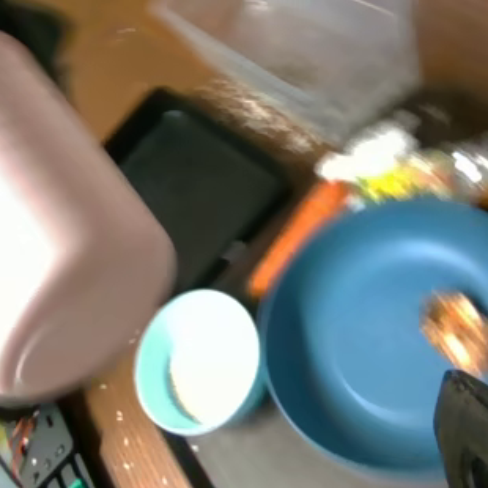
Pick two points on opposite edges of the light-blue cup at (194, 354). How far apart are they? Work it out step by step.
Real size ~ 11.6 cm
Opposite edges: (175, 298), (218, 426)
Apparent size = sqrt((218 - 175)**2 + (426 - 298)**2) = 135 px
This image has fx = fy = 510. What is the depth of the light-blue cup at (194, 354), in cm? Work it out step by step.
Distance from the camera = focal length * real size / apparent size = 510 * 11.6 / 135 = 43.8 cm
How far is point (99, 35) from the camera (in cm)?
88.0
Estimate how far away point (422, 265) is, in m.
0.405
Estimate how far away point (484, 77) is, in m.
0.460
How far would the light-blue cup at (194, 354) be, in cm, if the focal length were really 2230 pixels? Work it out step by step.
Distance from the camera = focal length * real size / apparent size = 2230 * 11.6 / 135 = 191.6 cm
